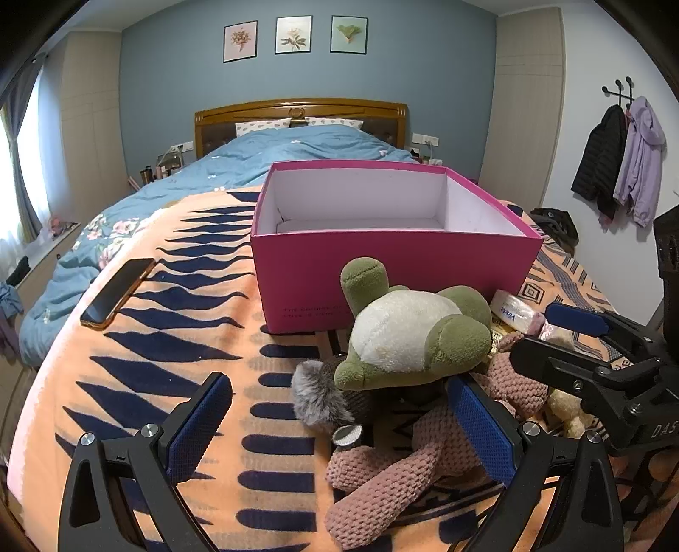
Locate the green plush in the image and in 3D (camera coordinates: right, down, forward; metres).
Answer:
(407,336), at (0.029, 0.016, 0.113)

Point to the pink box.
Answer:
(394, 280)

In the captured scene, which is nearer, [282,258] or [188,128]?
[282,258]

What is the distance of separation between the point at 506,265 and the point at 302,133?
176.7 cm

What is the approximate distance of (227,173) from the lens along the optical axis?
4.025 feet

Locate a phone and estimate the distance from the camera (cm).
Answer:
[116,293], 26.8 cm

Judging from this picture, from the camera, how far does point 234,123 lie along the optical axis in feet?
5.34

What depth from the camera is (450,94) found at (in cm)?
158.8

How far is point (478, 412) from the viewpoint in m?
0.08

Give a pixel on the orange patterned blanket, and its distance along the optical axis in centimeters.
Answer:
[178, 323], 23.9 centimeters

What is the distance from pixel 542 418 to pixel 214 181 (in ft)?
4.80

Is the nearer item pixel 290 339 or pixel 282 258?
pixel 282 258

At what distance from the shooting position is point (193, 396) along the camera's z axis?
82 millimetres

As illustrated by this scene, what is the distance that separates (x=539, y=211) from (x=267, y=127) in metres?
1.98

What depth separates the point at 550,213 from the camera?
1.16 meters

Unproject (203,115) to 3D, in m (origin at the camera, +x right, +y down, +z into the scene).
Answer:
(-1.159, -1.548, 1.562)

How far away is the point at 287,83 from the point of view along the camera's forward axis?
1526mm

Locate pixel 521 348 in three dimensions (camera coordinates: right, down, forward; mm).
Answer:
(85, 23, 101)

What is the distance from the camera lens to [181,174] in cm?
120.1

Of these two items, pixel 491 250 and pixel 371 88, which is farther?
pixel 371 88

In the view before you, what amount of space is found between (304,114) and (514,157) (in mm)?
1726
